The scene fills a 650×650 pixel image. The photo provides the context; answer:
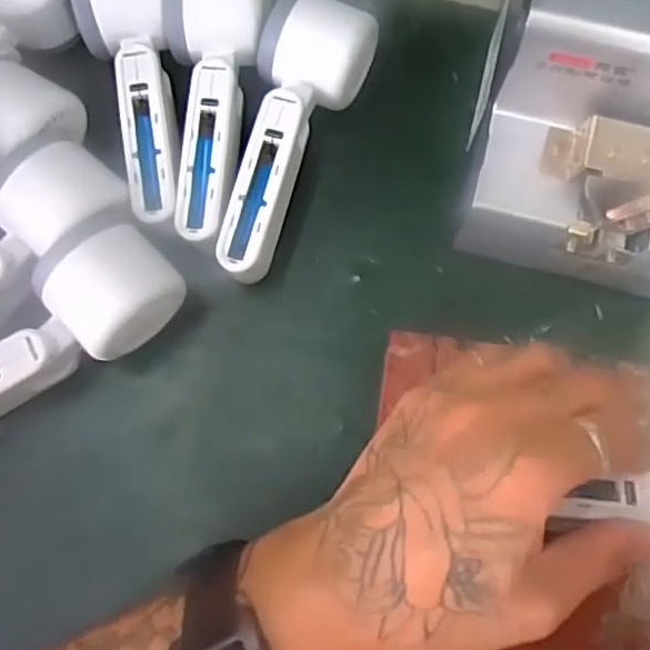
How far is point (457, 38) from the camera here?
420 mm

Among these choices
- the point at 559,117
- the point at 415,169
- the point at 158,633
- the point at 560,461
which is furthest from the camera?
the point at 415,169

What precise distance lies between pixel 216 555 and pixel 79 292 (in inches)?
5.42

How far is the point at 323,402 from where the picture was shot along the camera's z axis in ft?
1.296

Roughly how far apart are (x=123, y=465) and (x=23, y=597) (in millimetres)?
88

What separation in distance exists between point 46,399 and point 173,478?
0.258 feet

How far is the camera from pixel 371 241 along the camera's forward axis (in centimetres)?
40.0

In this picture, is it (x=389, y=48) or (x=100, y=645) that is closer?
(x=100, y=645)

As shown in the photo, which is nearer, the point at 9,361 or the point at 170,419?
the point at 9,361

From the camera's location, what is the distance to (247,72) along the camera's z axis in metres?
0.407

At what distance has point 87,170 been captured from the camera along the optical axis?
390mm

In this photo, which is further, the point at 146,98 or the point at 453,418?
the point at 146,98

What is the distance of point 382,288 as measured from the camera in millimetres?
396

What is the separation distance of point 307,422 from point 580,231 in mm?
175

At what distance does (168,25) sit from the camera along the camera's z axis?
0.382 metres

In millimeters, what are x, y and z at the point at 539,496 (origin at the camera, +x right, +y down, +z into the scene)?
(76, 59, 257)

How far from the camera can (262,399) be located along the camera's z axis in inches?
15.58

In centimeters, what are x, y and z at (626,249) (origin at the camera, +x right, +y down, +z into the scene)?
(14.2, -3.6, 32.6)

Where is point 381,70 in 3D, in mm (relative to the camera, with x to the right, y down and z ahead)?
(35, -156, 416)

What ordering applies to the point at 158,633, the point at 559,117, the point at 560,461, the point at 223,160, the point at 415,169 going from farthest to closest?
the point at 415,169, the point at 223,160, the point at 559,117, the point at 158,633, the point at 560,461

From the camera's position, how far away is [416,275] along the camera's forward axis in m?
0.396

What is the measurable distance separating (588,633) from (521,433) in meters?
0.119

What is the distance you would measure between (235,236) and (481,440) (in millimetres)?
170
